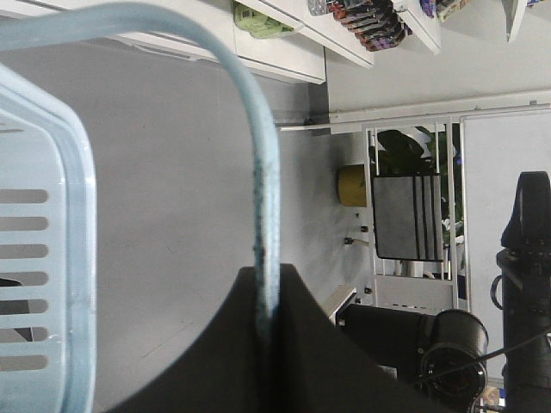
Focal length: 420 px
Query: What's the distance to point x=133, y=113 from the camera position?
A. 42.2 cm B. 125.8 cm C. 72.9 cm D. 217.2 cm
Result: B
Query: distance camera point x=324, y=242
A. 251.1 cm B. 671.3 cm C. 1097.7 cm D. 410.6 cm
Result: A
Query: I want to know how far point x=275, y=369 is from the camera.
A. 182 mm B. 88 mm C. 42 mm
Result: B
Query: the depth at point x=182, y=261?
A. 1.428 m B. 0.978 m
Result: A
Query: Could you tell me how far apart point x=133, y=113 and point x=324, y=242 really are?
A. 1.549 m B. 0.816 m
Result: A
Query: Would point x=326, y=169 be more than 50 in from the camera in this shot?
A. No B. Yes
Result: B
